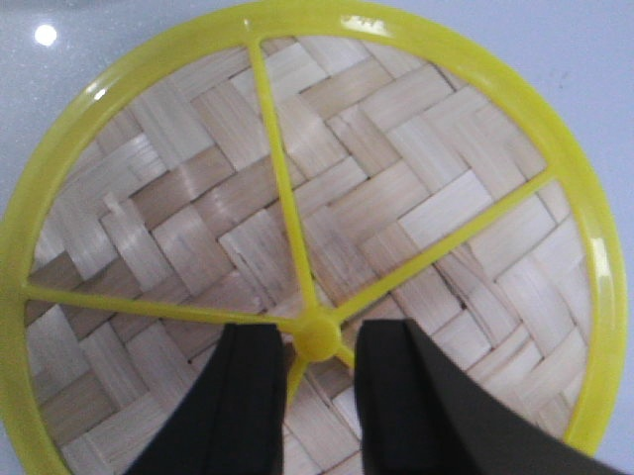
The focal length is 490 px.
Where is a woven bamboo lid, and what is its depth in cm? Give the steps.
Pixel: (309, 183)
Opposite edges: (35, 248), (592, 251)
Size in pixels = sqrt((592 - 35)^2 + (251 - 248)^2) = 557 px
True size: about 18.6 cm
Distance from the camera = focal length * true size / size in pixels = 490 * 18.6 / 557 = 16.4 cm
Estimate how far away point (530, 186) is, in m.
0.164
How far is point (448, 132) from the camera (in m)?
0.161
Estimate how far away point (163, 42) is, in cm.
16.6
